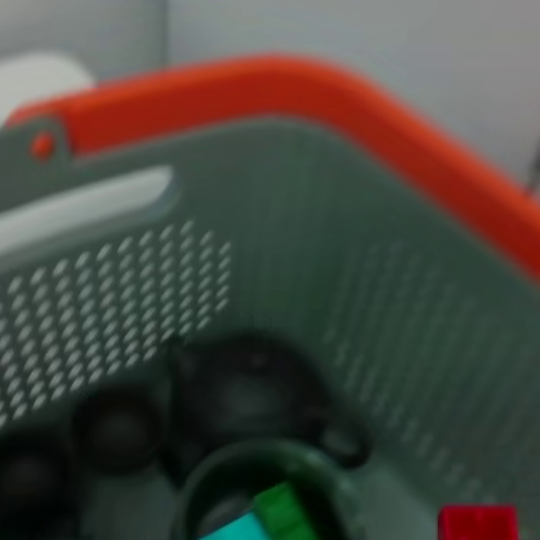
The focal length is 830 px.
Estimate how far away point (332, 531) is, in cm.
35.3
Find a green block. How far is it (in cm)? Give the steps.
Position in the image: (276, 504)
Edges: (269, 533), (304, 514)
Span in the image = sqrt((304 - 269)**2 + (533 - 514)**2) = 40 px
Actual span ~ 1.7 cm
Distance from the camera = focal length * actual span / span in the image = 830 * 1.7 / 40 = 35.3 cm
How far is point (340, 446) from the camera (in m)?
0.412
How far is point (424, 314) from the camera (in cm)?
36.2
